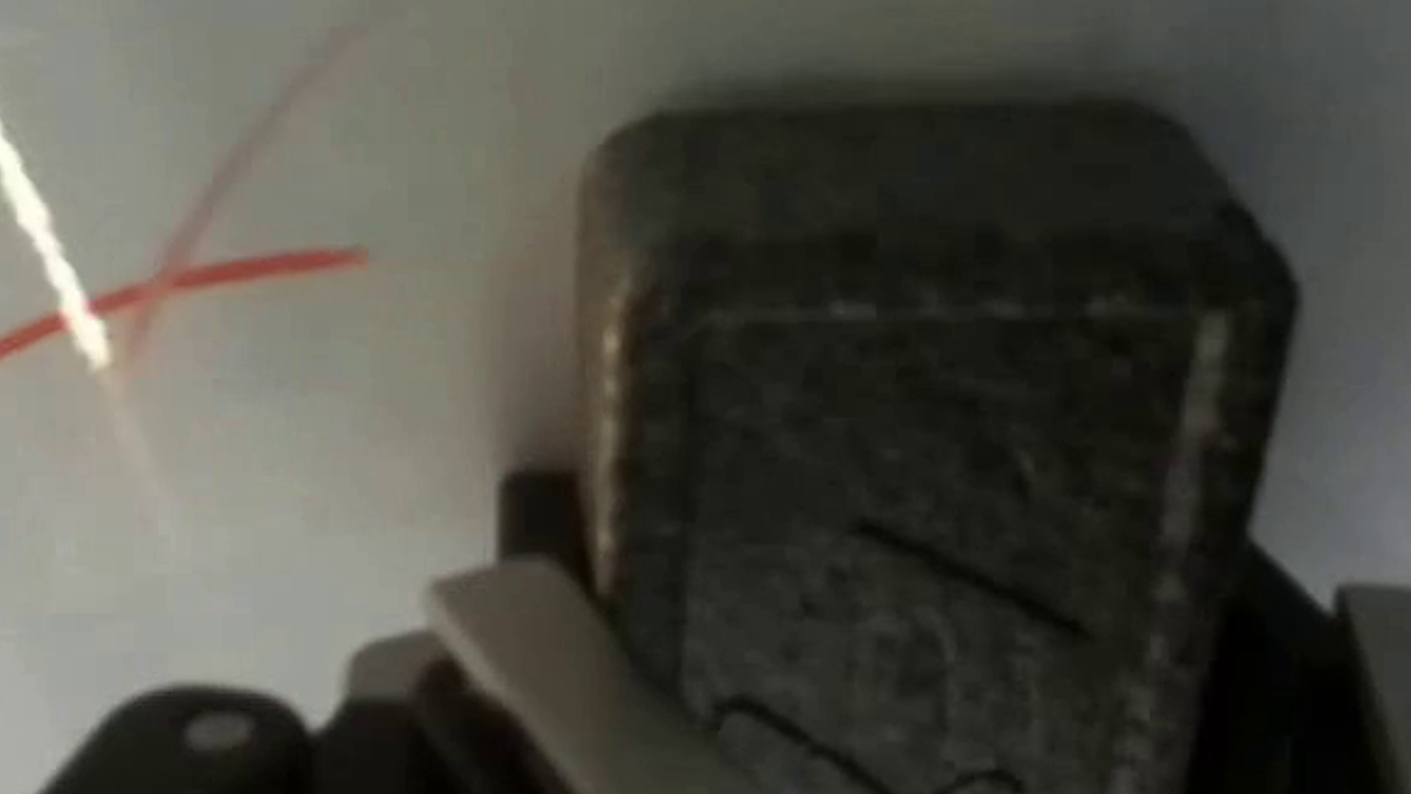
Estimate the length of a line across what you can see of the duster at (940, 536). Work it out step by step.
True size ≈ 4.8 cm
Edge pixels: (585, 531), (1244, 542)
Size in the image = √((1244 - 585)² + (542 - 531)²) = 659 px
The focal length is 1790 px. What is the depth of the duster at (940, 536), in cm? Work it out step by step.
Depth = focal length × true size / size in the image = 1790 × 4.8 / 659 = 13.0 cm
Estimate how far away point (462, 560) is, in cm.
17.3
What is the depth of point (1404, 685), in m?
0.125
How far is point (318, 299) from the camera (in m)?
0.160
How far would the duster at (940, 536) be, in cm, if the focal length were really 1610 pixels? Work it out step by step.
Depth = focal length × true size / size in the image = 1610 × 4.8 / 659 = 11.7 cm
